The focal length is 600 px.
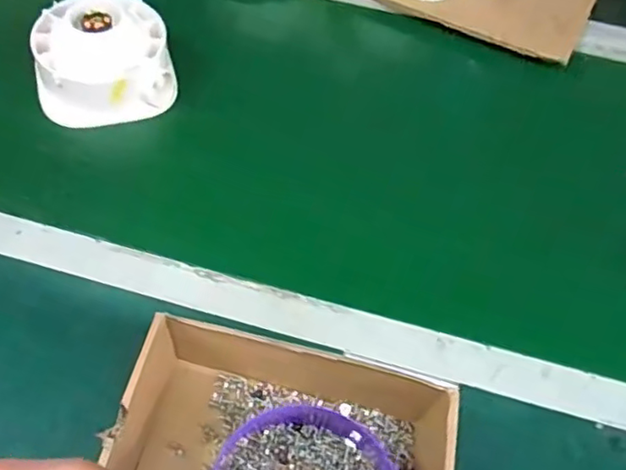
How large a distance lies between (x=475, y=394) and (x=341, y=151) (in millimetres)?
511

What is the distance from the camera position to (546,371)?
484 mm

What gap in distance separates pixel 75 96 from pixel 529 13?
0.51 metres

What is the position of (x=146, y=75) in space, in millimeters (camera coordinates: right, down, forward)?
(-163, -149, 581)

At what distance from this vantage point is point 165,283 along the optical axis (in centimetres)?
47.4

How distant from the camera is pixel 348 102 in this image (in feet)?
2.85

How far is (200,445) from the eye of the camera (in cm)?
40.4

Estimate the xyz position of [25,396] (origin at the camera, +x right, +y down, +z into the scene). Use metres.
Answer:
(-0.221, 0.124, 0.422)

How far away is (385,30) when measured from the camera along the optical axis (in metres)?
0.82

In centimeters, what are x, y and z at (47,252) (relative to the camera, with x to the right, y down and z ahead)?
(-22.6, 1.6, 48.2)

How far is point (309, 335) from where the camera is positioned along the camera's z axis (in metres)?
0.48

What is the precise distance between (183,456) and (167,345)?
0.08m

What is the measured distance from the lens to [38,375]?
436 millimetres

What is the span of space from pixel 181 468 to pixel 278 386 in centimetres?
9.4

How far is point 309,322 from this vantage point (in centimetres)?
48.6

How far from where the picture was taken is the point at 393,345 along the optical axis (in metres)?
0.49
